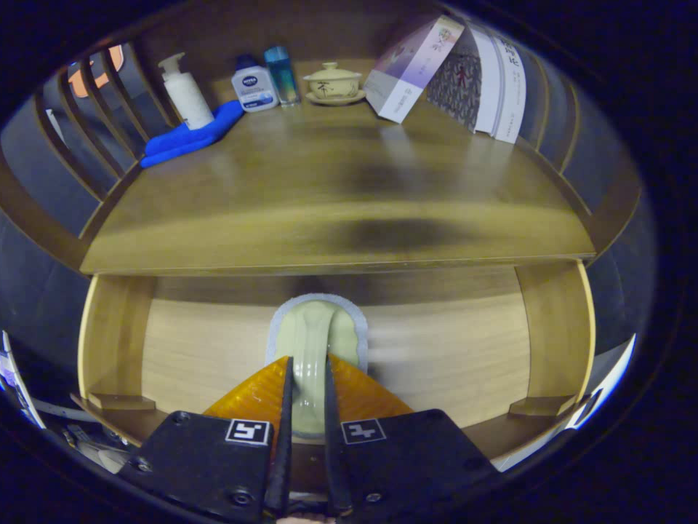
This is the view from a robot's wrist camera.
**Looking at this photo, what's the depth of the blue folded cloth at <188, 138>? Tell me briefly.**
Looks like 20.8 cm.

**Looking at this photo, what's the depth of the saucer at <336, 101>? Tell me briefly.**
Looks like 25.3 cm.

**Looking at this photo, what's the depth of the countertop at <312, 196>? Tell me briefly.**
Looks like 14.6 cm.

